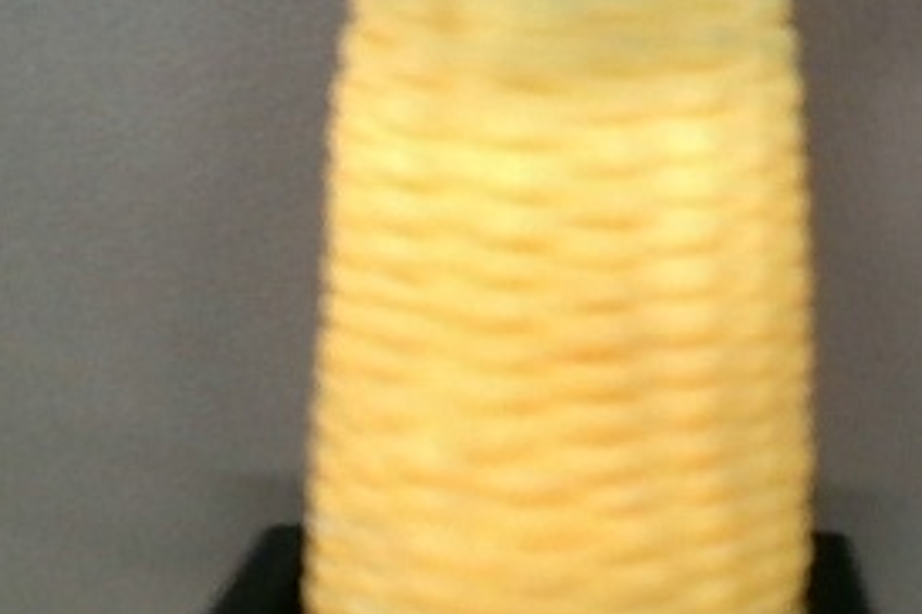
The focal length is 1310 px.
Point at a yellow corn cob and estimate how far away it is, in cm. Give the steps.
Location: (562, 447)
Endpoints: (319, 403), (805, 403)
Size in pixels = 805 − 319 = 486 px
Real size ≈ 4.8 cm
Distance from the camera = focal length × real size ÷ size in pixels = 1310 × 4.8 ÷ 486 = 12.9 cm
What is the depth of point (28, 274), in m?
0.150
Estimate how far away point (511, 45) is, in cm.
11.6
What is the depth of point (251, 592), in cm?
13.8
